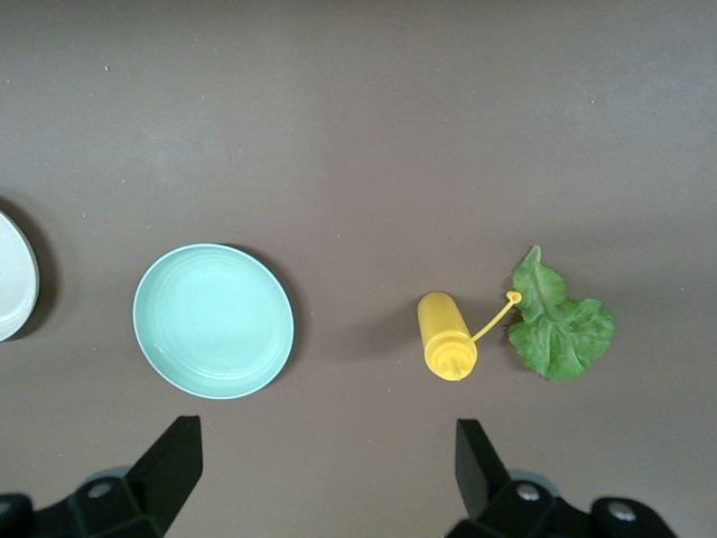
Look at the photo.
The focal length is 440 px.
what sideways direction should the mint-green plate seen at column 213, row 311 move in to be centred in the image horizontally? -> right
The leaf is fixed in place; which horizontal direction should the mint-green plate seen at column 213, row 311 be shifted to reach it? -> right
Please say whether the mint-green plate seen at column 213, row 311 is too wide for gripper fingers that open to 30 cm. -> No.
